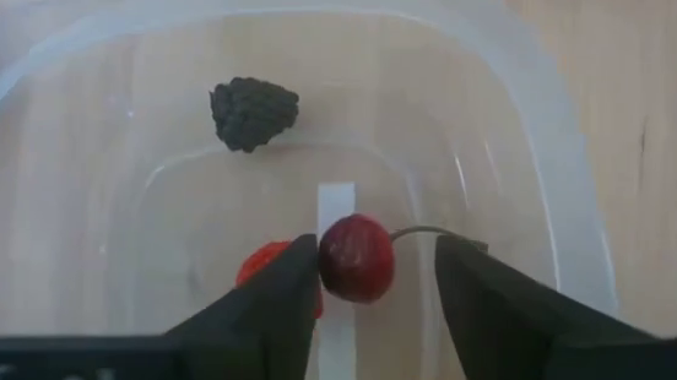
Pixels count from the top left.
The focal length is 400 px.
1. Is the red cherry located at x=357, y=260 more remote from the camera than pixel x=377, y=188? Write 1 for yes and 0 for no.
0
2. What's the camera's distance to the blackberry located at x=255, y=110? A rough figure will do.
roughly 0.12 meters
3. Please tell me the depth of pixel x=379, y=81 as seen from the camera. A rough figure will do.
roughly 0.14 meters
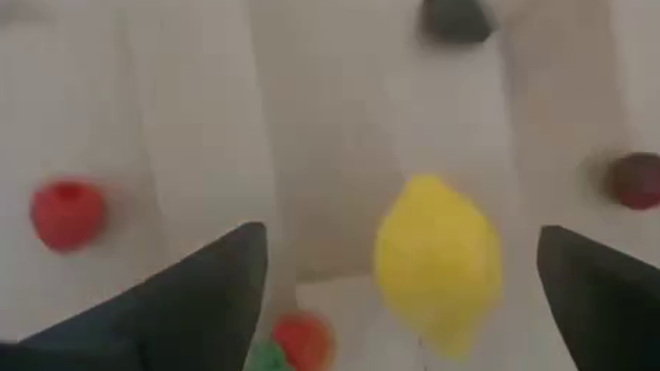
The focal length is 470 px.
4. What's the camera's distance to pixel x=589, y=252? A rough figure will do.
roughly 0.09 meters
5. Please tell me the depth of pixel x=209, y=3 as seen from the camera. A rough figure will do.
roughly 0.18 meters
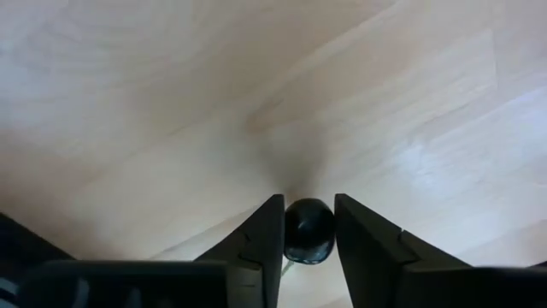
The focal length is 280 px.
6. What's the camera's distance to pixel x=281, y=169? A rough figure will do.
roughly 0.12 meters
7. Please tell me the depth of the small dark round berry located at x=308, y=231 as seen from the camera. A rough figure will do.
roughly 0.10 meters
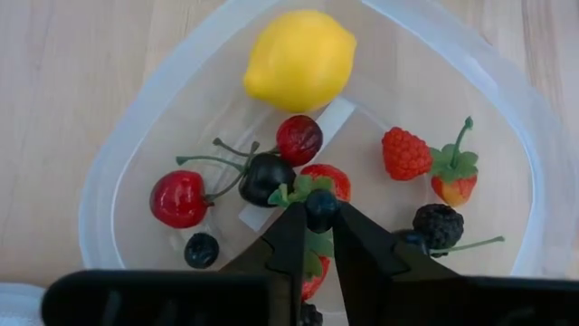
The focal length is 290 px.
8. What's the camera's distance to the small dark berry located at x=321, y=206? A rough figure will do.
roughly 0.10 meters
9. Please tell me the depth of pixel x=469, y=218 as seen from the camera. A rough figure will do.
roughly 0.17 meters
